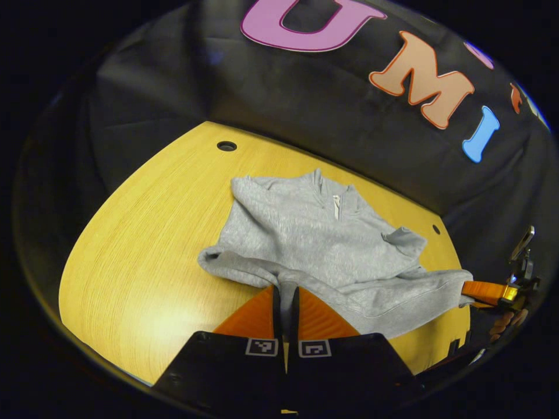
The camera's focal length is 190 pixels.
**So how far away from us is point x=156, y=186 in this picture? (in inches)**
12 inches

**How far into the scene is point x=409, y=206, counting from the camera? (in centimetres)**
58 centimetres

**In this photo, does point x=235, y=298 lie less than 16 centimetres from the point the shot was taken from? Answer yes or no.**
No

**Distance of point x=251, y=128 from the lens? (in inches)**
19 inches

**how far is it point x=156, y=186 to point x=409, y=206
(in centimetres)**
77 centimetres

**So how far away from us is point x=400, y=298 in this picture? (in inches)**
9 inches

